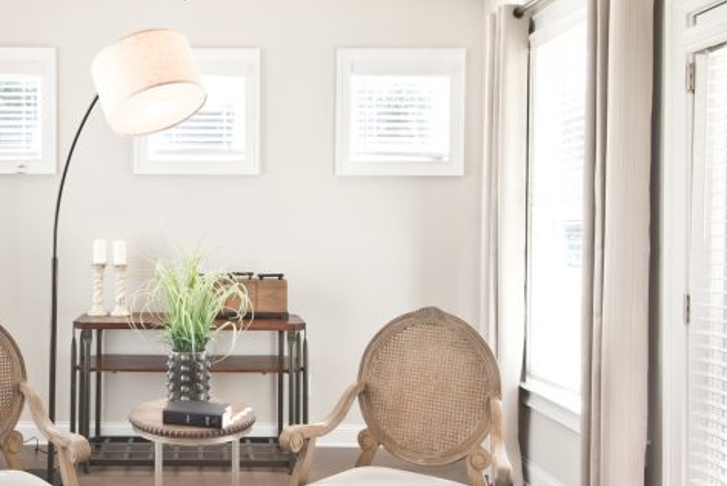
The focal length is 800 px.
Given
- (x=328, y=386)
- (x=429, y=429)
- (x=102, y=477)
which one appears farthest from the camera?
(x=328, y=386)

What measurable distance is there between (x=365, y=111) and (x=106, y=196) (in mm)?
1556

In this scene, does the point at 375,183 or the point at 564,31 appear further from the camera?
the point at 375,183

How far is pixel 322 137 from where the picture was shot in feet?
15.2

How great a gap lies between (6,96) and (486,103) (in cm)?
263

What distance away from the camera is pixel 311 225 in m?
4.63

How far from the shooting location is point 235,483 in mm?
2783

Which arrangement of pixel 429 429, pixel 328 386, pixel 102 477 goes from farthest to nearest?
1. pixel 328 386
2. pixel 102 477
3. pixel 429 429

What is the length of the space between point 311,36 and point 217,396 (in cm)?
214

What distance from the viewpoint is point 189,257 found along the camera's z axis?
442 cm

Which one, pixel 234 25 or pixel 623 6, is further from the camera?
pixel 234 25

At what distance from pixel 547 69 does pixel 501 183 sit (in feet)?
1.93

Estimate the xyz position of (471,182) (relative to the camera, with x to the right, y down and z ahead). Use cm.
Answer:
(58, -35, 479)

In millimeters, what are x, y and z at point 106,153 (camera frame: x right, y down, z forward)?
(-1464, -517, 4394)

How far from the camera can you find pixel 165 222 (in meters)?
4.48

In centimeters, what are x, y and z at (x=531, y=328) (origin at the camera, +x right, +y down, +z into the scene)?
(81, 43, 434)

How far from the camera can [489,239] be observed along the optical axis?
14.3 feet

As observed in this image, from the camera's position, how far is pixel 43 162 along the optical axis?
430 cm

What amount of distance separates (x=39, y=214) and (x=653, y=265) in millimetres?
3087

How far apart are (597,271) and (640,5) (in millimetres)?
961

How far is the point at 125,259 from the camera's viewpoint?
4175mm

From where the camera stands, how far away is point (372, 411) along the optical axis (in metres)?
2.94

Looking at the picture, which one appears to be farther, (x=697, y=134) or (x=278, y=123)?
(x=278, y=123)
